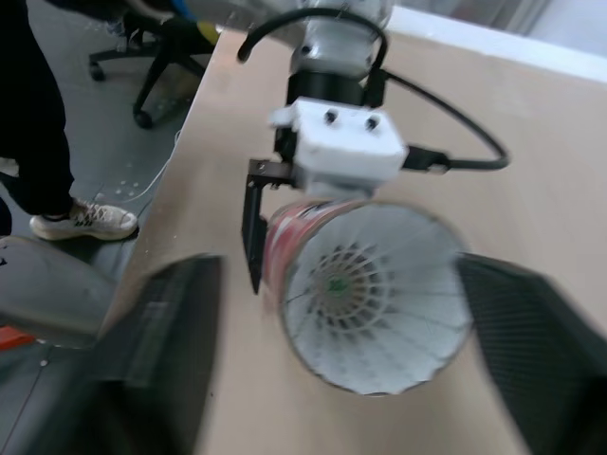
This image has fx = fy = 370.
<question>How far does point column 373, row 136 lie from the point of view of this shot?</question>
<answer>17.0 centimeters</answer>
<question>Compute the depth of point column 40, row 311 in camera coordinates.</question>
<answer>39.7 centimeters</answer>
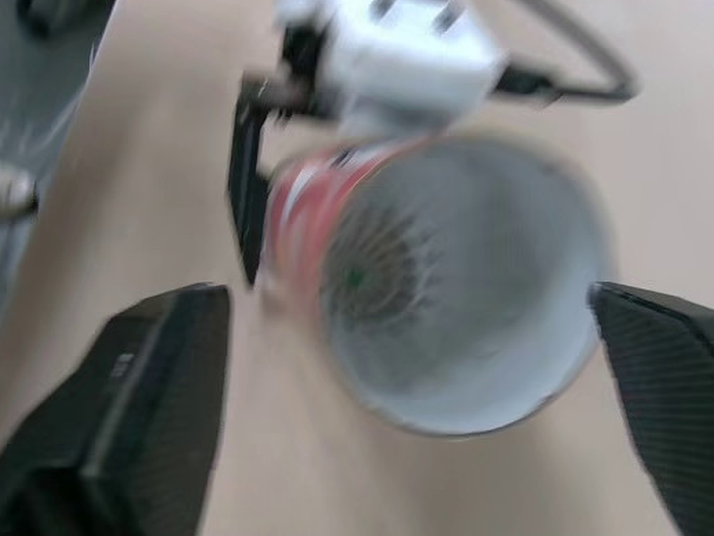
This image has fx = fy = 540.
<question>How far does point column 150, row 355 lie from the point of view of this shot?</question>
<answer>6.5 centimeters</answer>
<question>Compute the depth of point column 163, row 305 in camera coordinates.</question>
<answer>7.7 centimeters</answer>
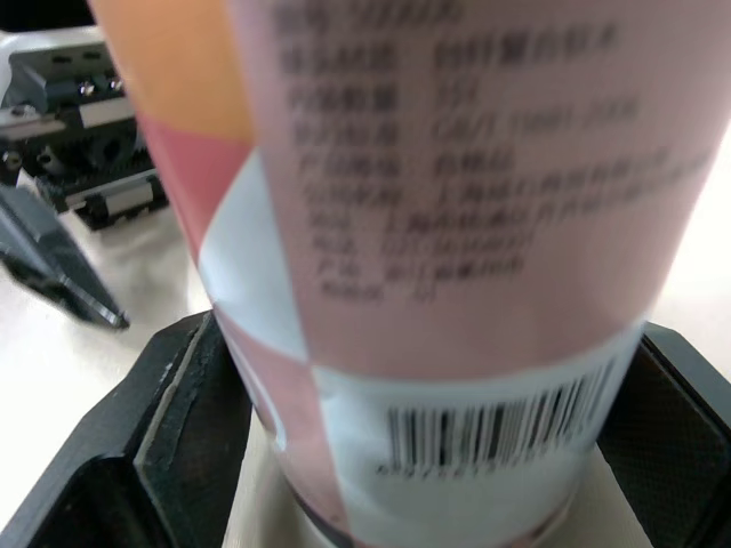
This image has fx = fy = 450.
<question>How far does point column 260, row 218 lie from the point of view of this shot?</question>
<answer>4.6 centimeters</answer>
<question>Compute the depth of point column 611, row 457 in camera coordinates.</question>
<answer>7.5 centimeters</answer>
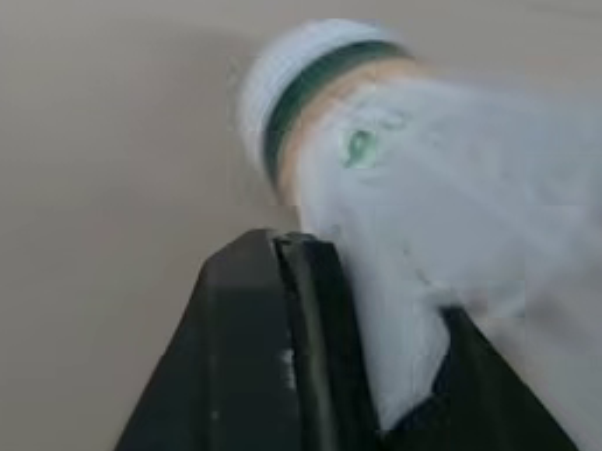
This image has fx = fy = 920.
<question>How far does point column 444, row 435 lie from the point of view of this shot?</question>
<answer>6.3 centimeters</answer>
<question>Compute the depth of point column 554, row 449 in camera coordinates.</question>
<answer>6.5 centimeters</answer>
